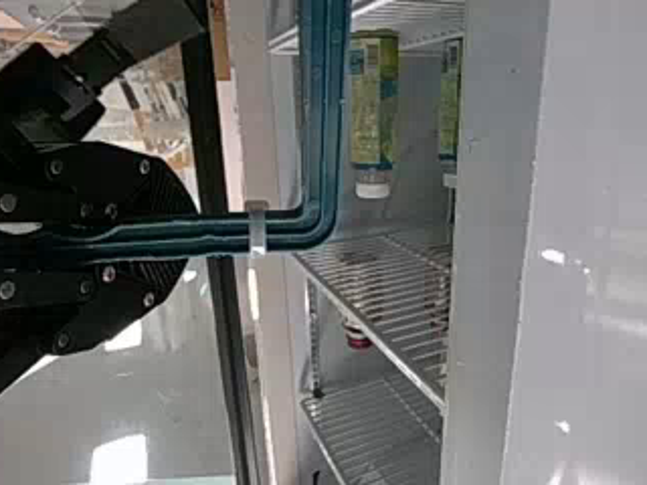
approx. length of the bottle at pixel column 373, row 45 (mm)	178
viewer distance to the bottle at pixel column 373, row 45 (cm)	46
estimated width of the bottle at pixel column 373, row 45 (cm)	5
